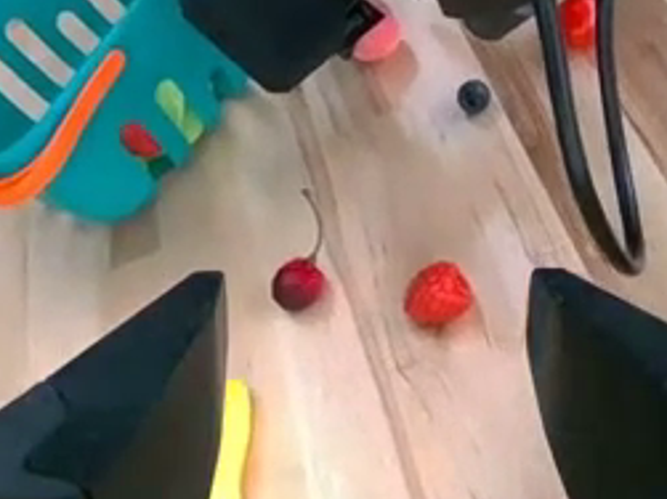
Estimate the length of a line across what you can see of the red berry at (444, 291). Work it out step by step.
Physical span ≈ 2.5 cm
Endpoints: (408, 310), (465, 281)
Span in pixels = √((465 − 408)² + (310 − 281)²) = 64 px
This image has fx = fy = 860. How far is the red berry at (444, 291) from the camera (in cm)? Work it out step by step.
Distance from the camera = focal length × physical span ÷ span in pixels = 860 × 2.5 ÷ 64 = 33.6 cm
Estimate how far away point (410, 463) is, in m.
0.324
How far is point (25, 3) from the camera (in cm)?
50.4
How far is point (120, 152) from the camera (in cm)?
41.6
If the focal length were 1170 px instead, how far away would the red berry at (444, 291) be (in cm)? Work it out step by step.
Distance from the camera = focal length × physical span ÷ span in pixels = 1170 × 2.5 ÷ 64 = 45.7 cm
